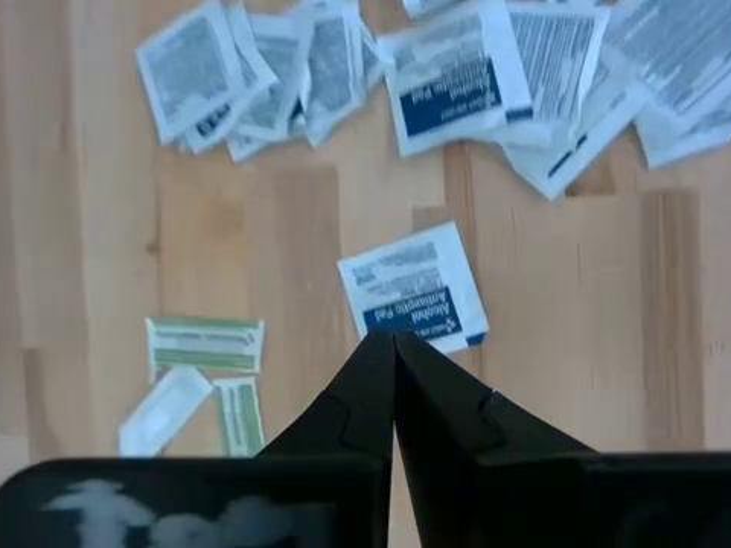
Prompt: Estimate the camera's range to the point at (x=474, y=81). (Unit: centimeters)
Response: 18.4 cm

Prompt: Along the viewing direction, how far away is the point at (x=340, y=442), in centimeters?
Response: 6.1 cm

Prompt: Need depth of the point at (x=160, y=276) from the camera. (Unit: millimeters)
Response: 231 mm

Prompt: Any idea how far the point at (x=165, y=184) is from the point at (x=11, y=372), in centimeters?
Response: 13.7 cm

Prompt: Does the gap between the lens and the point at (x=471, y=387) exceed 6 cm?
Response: yep

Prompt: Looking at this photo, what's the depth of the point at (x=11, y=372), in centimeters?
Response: 25.7 cm

